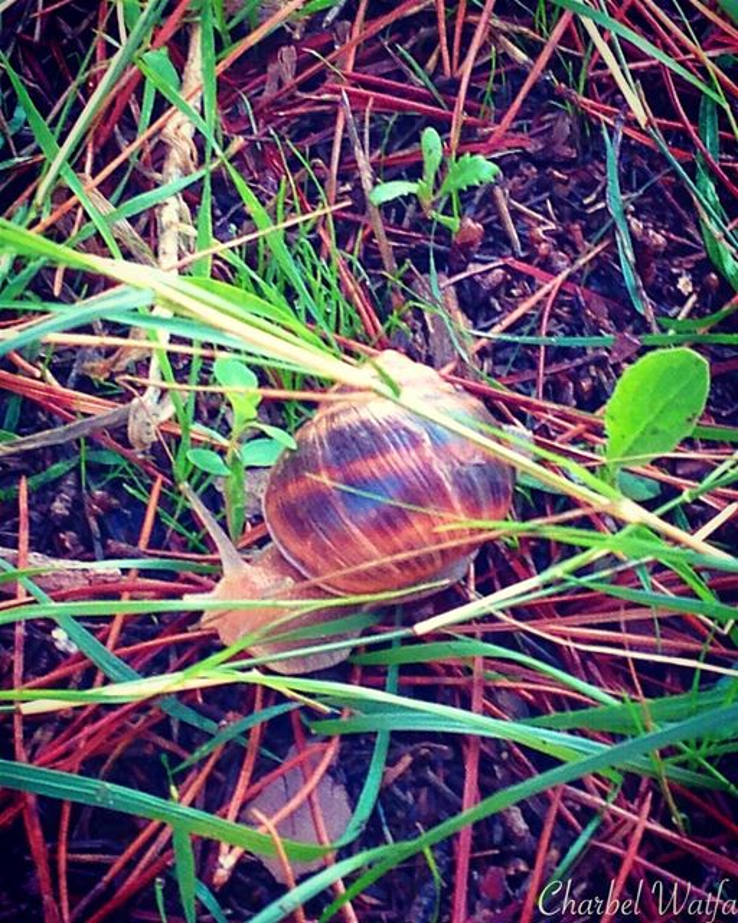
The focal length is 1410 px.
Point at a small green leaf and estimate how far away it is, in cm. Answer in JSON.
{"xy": [655, 405], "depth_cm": 18.2}
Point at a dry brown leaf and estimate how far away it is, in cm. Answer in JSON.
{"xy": [303, 814], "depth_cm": 21.2}
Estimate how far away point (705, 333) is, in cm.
23.3
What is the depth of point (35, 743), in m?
0.214
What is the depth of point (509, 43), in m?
0.246
